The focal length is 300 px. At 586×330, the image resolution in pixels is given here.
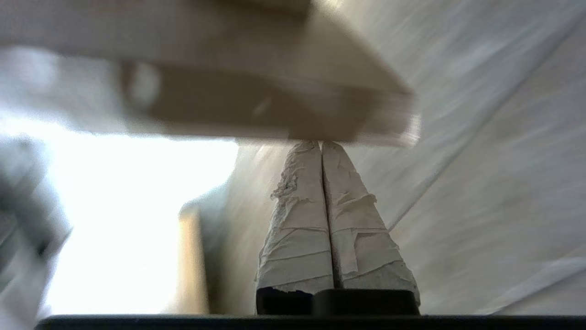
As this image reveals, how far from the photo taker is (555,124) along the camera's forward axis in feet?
0.486

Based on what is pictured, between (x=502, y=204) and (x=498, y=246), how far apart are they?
2.5 centimetres

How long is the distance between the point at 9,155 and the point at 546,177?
0.766 metres

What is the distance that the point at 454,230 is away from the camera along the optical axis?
0.198m

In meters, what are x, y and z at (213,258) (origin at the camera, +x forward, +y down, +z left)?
(0.919, 0.293, 0.254)

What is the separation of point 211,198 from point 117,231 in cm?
25.4

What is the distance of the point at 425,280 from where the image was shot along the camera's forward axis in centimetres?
21.9

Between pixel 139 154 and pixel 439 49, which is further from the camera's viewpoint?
pixel 139 154

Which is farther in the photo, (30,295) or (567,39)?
(30,295)

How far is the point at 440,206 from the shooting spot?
208 mm

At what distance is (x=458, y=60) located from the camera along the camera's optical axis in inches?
7.64

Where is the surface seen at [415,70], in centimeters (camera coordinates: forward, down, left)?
(22.7, -7.3, -9.3)

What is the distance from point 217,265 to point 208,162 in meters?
0.341

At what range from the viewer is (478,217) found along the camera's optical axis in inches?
7.22

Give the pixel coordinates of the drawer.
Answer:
(257, 105)

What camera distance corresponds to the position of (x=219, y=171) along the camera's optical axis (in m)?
0.749

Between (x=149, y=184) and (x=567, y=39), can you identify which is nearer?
(x=567, y=39)

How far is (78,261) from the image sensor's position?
2.580ft
